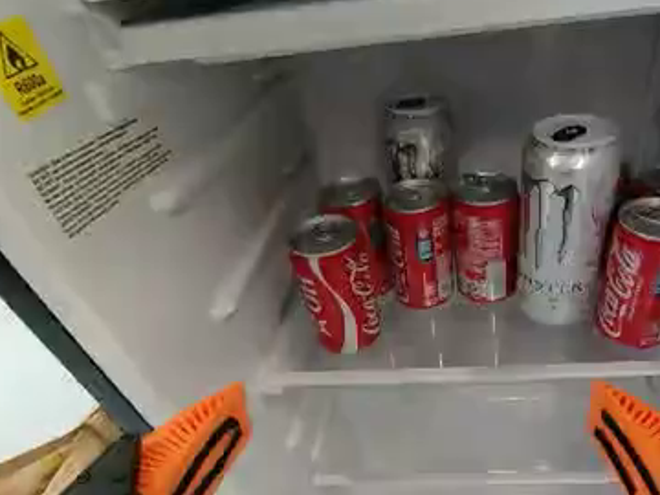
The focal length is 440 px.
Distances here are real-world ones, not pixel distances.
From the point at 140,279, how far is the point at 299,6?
6.21 inches

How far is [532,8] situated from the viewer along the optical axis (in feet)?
0.616

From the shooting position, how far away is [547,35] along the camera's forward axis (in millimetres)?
410

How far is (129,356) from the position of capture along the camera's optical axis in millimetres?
243

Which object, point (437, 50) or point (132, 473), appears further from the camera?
point (437, 50)

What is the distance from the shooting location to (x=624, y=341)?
0.291 meters

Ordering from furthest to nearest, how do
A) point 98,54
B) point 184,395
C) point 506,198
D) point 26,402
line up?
point 26,402
point 506,198
point 184,395
point 98,54

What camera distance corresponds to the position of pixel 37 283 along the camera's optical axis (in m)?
0.214

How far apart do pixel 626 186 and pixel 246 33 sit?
0.275 meters

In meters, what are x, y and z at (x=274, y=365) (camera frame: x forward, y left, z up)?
(0.373, 0.045, -0.100)

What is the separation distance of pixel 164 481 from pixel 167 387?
5.68 inches

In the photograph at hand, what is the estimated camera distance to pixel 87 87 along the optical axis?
0.236 meters

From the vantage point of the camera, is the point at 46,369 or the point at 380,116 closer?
the point at 380,116

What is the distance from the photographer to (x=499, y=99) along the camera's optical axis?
452 millimetres

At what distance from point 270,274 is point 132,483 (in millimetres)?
273

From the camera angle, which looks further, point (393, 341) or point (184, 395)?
point (393, 341)

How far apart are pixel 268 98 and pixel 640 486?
1.295ft

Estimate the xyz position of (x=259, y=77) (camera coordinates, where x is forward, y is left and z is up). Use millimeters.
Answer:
(408, 56, 141)

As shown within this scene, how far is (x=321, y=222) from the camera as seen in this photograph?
341 mm

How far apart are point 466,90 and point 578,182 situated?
23.3cm

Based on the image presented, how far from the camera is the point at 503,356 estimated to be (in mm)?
321

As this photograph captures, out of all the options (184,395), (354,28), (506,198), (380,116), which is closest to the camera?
(354,28)

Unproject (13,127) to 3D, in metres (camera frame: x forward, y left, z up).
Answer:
(0.201, 0.120, 0.045)
